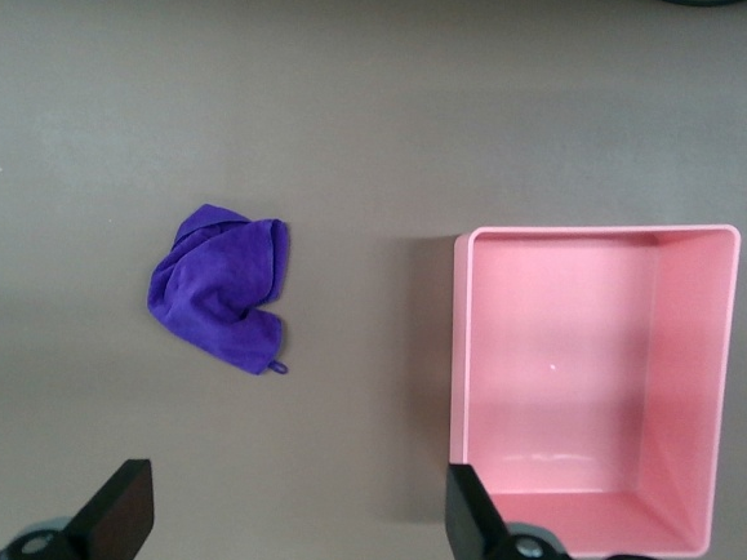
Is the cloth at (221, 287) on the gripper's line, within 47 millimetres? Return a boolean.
False
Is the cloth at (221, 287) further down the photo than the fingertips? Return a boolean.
False
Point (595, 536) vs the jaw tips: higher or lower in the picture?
Lower
